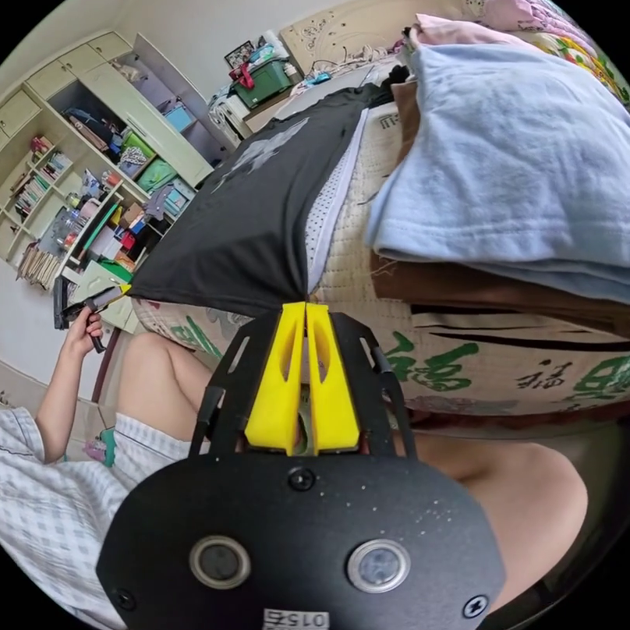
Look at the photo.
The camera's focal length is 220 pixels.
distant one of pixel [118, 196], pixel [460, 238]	Pixel [118, 196].
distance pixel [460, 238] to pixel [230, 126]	260.0 cm.
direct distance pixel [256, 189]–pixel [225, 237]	11.3 cm.
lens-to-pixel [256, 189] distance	32.3 cm.
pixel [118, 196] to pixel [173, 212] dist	68.0 cm.
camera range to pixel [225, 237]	28.5 cm.
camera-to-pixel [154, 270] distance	40.3 cm.
